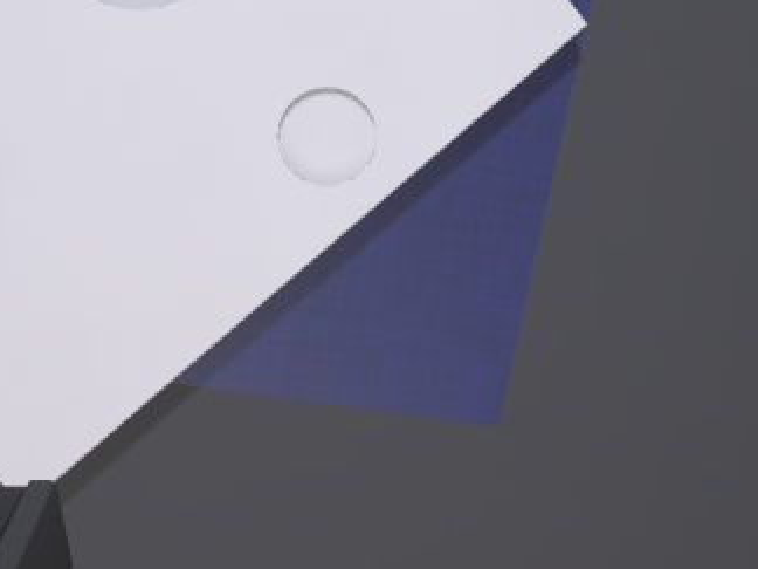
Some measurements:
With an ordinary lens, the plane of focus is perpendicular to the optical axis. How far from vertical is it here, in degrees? Around 74 degrees.
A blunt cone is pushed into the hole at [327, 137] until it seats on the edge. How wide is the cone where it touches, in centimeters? Around 2.5cm.
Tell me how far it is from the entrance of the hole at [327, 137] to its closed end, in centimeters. Around 0.3cm.
